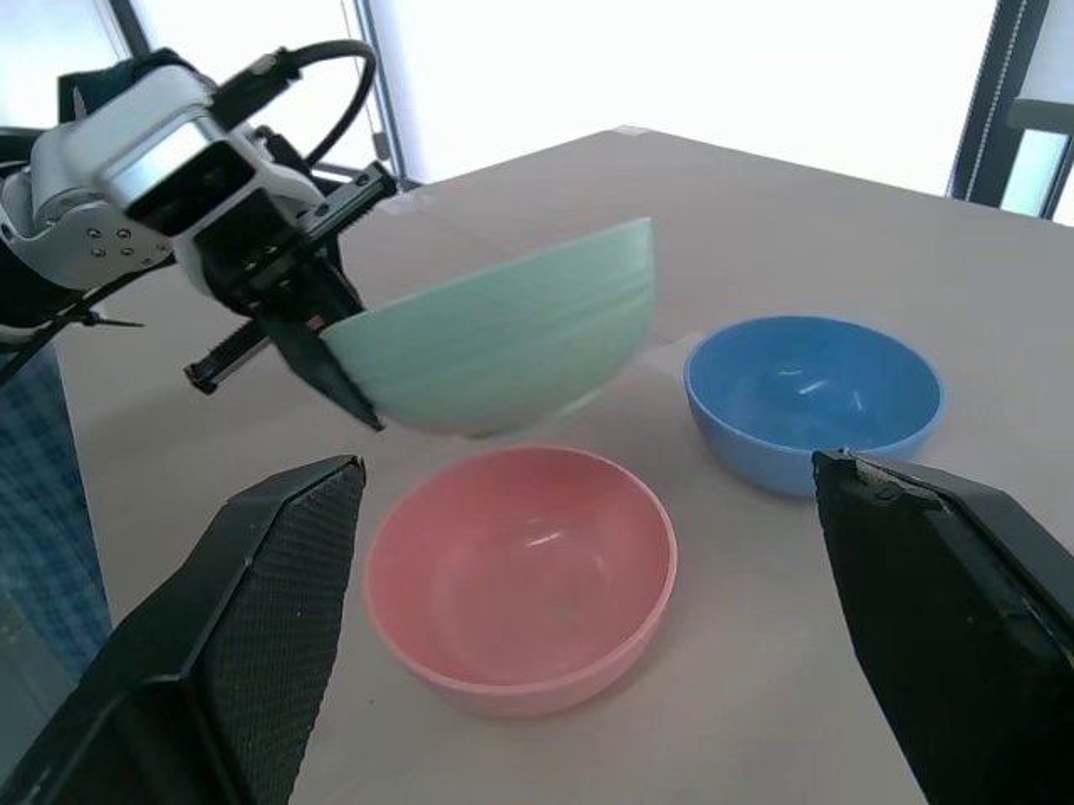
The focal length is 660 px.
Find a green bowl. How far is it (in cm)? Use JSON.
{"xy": [502, 344], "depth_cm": 23.1}
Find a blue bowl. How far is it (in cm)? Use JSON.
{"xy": [814, 403], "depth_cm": 39.7}
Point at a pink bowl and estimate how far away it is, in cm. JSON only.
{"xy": [522, 581], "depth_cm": 31.3}
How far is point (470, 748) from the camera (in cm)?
27.1
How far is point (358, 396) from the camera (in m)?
0.25
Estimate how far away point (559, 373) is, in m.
0.24
